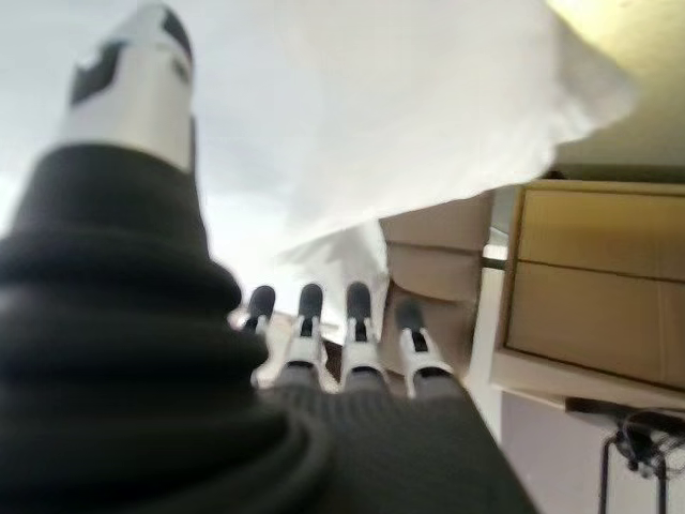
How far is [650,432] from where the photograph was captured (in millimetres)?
470

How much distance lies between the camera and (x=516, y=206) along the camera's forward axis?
1.657ft

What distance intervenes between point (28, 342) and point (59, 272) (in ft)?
0.033

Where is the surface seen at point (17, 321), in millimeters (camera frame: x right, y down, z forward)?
(-42, 8, 45)

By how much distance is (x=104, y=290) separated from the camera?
50 millimetres

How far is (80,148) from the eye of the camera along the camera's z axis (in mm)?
56

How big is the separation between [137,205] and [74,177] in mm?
10

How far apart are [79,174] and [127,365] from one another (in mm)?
33

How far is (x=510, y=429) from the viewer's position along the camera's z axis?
0.707m

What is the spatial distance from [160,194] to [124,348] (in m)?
0.028

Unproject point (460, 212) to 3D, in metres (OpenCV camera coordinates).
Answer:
(0.195, -0.065, 0.419)

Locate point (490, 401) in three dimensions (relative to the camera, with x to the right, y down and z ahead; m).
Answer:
(0.406, 0.318, 0.727)

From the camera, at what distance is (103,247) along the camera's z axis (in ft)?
0.163

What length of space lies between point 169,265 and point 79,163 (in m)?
0.023

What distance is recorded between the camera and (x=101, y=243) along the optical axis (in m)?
0.050

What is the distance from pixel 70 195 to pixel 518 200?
1.935 feet

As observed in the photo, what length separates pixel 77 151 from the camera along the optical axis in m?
0.056

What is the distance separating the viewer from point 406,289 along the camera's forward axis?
673 mm
